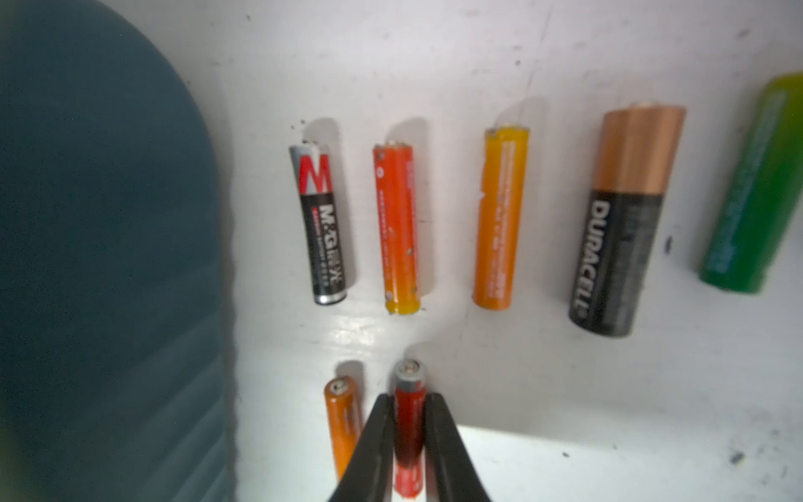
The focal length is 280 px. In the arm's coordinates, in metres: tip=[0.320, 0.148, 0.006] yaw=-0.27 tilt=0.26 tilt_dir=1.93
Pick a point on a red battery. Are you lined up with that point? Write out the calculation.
Red battery: at (408, 430)
Spot straight below the gripper: (402, 411)
Error right in the picture ≈ 0.003 m
Error up in the picture ≈ 0.001 m
Picture right, in the arm's axes = (cos(yaw), sin(yaw)) = (cos(-0.27), sin(-0.27)) = (0.964, -0.267)
Picture up, in the arm's axes = (-sin(yaw), cos(yaw)) = (0.267, 0.964)
Move = error right × picture right + error up × picture up = 0.003 × (0.964, -0.267) + 0.001 × (0.267, 0.964) = (0.003, 0.000) m
Goal = tip + move = (0.320, 0.148) + (0.003, 0.000) = (0.323, 0.148) m
Distance to move = √(0.003² + 0.000²) = 0.003 m
Lined up (within 0.02 m)? 0.003 < 0.02, so yes
